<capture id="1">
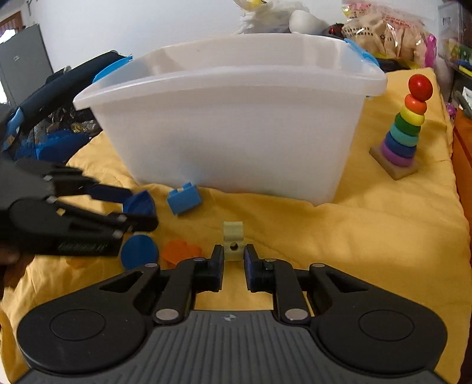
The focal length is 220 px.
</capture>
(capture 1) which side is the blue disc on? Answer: right
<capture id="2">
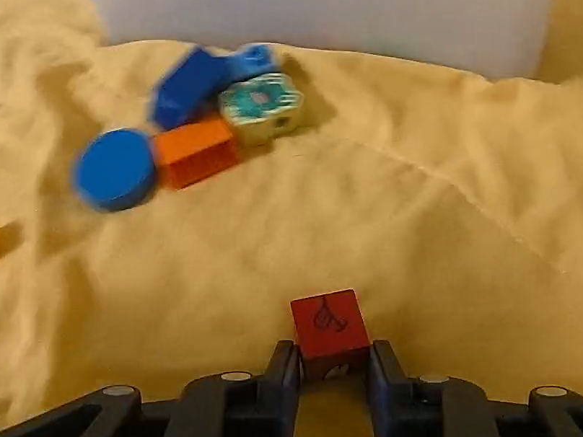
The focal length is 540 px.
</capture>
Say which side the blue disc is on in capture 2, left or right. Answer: left
